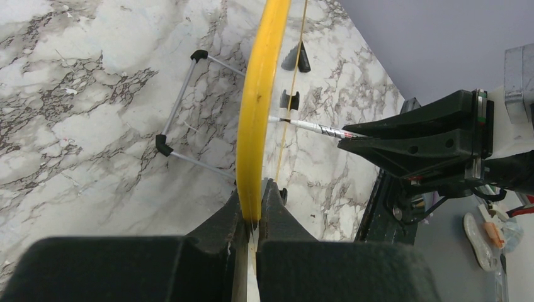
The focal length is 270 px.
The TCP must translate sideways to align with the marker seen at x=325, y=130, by 6.9 centimeters to the right.
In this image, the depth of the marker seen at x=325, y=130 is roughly 29.9 centimeters.
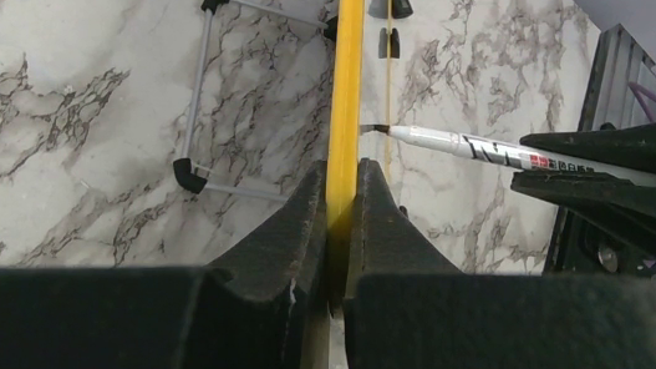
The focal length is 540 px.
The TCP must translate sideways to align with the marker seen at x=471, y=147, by 4.8 centimeters to the right.
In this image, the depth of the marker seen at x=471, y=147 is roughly 22.1 centimeters.
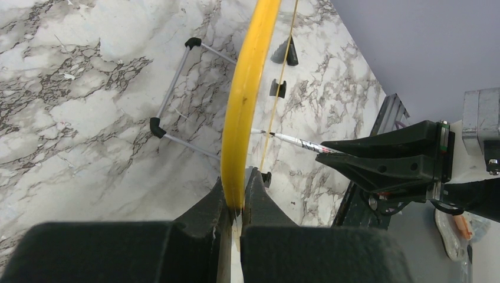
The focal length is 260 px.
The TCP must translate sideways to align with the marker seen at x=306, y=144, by 7.4 centimeters to the right.
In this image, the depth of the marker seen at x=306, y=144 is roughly 31.4 centimeters.
